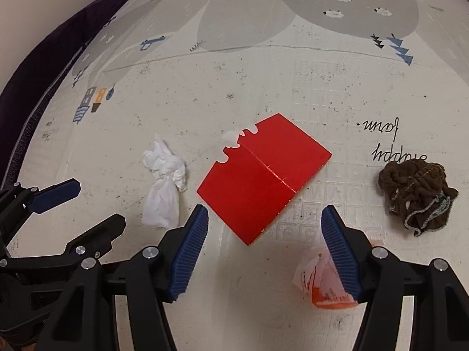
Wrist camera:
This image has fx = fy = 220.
<question>Can you tell whether the red card is broader than 3.5 cm? Reply YES or NO.</question>
<answer>YES</answer>
<question>Depth reading at the red card? Roughly is fine.</question>
<answer>The red card sits about 23 cm away.</answer>
<question>The red card, length end to end? Roughly is fine.</question>
<answer>About 14 cm, I think.</answer>
